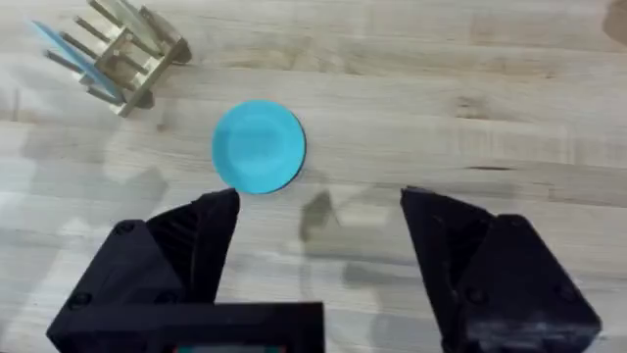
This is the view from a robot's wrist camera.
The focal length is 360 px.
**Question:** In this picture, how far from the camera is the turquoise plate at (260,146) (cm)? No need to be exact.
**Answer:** 44 cm

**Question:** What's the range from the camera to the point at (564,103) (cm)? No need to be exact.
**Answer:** 42 cm

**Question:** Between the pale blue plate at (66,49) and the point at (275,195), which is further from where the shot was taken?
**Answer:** the point at (275,195)

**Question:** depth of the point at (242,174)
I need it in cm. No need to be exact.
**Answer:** 43 cm

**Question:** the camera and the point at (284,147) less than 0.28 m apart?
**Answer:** no

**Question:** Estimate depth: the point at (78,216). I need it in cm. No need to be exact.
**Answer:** 45 cm

